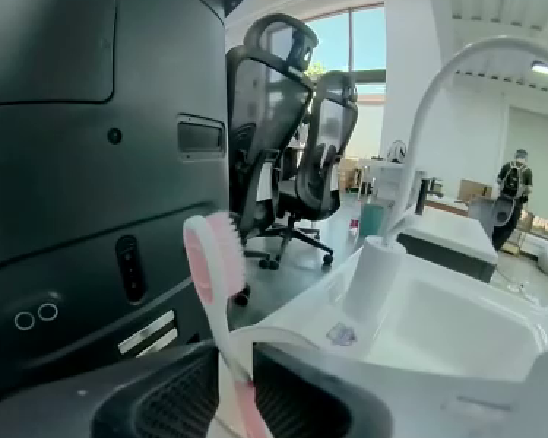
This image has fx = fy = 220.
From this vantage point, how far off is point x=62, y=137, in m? 0.13 m
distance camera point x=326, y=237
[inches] 82 in
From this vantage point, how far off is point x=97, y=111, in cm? 16 cm
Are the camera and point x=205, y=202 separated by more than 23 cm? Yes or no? Yes
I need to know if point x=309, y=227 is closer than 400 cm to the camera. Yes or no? Yes
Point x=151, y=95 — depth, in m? 0.21 m
